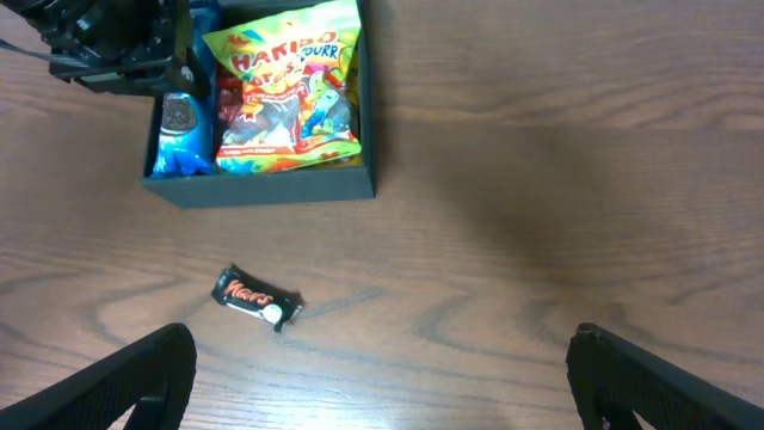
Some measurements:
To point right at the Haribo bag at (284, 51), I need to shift nine centimetres left and six centimetres up.
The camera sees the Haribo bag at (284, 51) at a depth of thirty-five centimetres.
